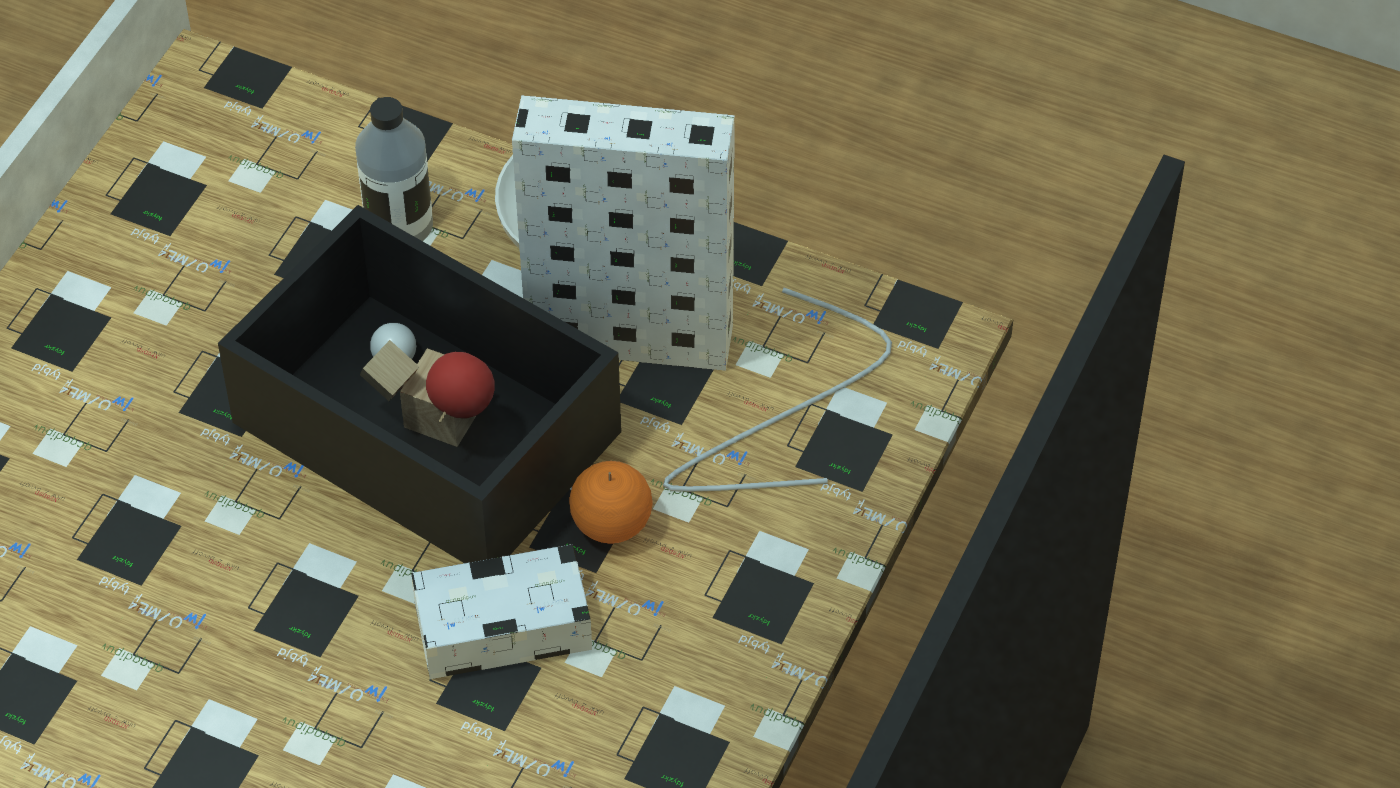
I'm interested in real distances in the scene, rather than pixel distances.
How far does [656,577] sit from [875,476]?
228mm

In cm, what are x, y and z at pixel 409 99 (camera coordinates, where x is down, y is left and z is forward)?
(-37.1, 36.6, 425.4)

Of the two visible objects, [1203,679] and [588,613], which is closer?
[588,613]

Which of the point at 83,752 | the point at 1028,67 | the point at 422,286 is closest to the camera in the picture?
the point at 83,752

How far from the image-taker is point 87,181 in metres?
3.305

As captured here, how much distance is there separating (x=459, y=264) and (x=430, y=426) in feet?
0.497

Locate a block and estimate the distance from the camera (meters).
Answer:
(389, 370), 3.048 meters

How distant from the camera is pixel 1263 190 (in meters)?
4.160

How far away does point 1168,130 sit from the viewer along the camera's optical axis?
4.219 meters

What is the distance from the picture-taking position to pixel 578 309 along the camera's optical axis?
311.6 cm

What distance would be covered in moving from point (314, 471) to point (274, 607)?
0.493 ft

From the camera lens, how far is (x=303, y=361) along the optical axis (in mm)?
3162

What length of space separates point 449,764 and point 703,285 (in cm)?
49.8

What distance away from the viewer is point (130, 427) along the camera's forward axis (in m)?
3.124

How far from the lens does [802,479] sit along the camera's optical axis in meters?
3.086

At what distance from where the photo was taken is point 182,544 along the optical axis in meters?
3.044

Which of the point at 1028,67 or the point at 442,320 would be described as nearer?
the point at 442,320

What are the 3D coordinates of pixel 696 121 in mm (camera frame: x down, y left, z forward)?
(-238, 3, 2950)
